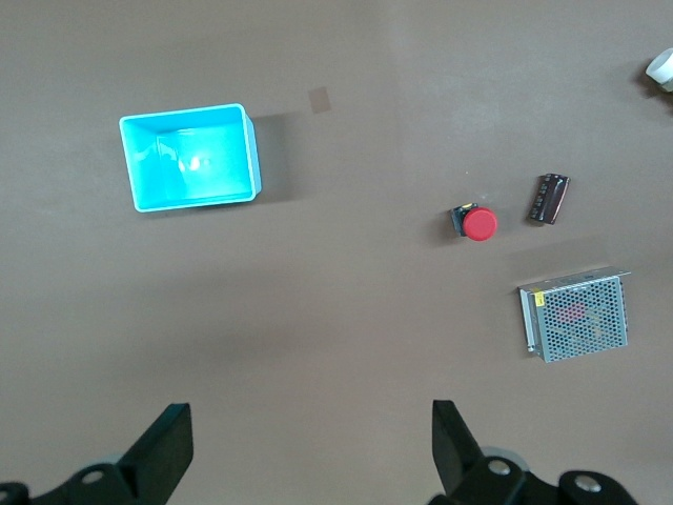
<question>Depth reading at the red button at pixel (480, 223) in millimeters? Number only.</question>
<answer>465</answer>
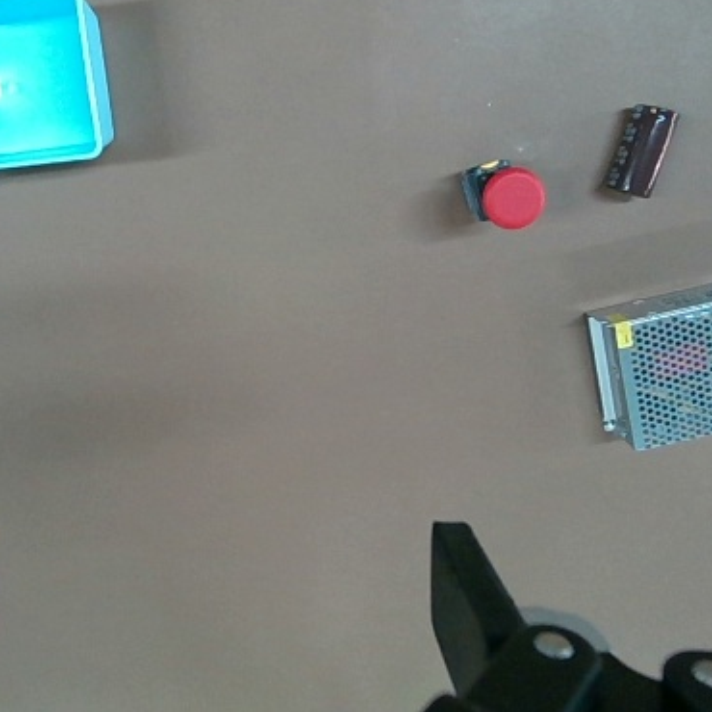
<question>Depth reading at the red button at pixel (514, 193) in millimeters? Number only.</question>
<answer>464</answer>
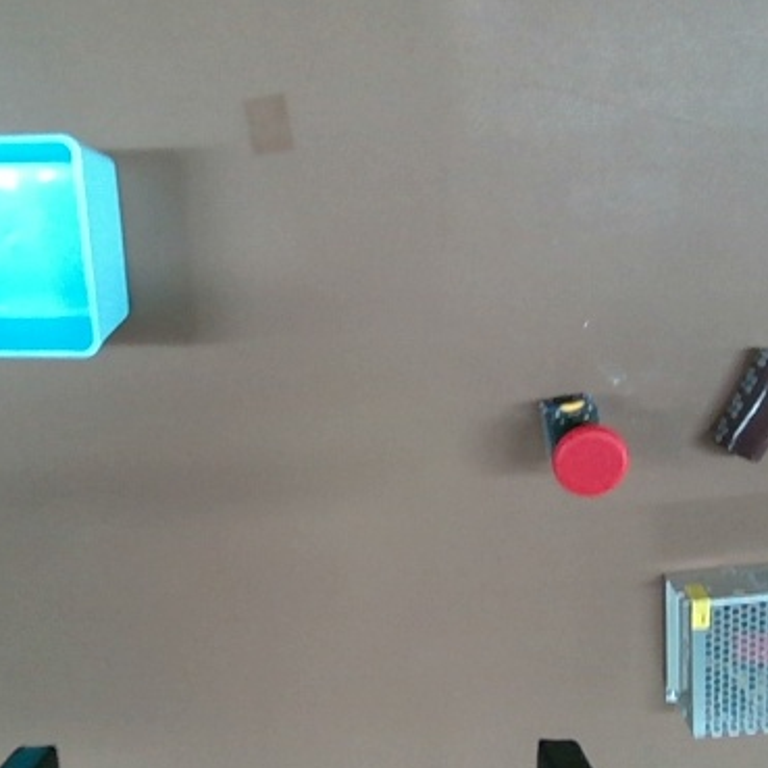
<question>Depth reading at the red button at pixel (590, 458) in millimeters? Number only.</question>
<answer>415</answer>
